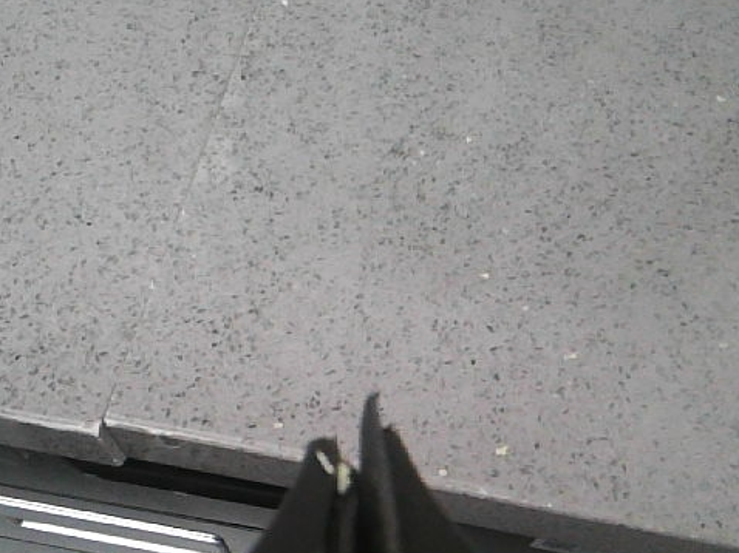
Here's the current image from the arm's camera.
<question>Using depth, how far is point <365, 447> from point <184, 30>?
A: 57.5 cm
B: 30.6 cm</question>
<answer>B</answer>
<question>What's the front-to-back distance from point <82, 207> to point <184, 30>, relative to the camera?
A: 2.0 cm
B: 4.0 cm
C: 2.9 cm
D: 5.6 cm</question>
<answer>D</answer>
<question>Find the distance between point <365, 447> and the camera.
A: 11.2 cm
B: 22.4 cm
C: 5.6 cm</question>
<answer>A</answer>
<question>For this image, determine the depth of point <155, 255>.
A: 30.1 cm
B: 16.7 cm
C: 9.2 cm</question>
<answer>A</answer>
